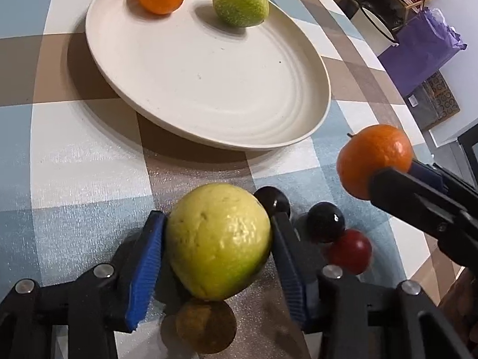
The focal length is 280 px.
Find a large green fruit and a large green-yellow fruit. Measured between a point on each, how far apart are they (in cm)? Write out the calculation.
Large green fruit: at (241, 3), depth ≈ 20.5 cm
Large green-yellow fruit: at (216, 227), depth ≈ 10.0 cm
Difference across the image ≈ 15.0 cm
Depth difference = 20.5 − 10.0 = 10.5 cm
Distance = √(difference across the image² + depth difference²) = √(15.0² + 10.5²) = 18.3 cm
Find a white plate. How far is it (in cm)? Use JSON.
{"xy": [216, 84], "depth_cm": 19.4}
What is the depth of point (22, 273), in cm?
9.5
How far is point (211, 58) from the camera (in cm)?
20.5
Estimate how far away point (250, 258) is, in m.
0.100
